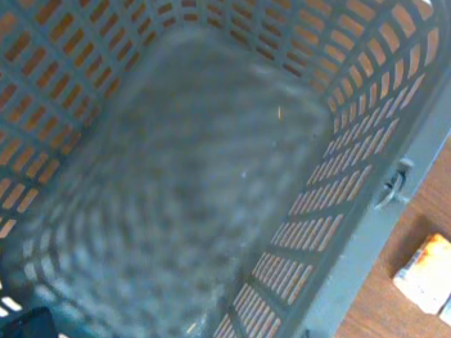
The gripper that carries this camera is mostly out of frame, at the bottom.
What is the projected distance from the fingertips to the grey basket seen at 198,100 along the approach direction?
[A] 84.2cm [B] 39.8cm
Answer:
B
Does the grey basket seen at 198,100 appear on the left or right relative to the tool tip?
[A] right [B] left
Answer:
B
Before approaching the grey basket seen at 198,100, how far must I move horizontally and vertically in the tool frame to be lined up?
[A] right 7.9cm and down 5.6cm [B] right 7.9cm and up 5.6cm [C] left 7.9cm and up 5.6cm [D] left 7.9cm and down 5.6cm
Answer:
D
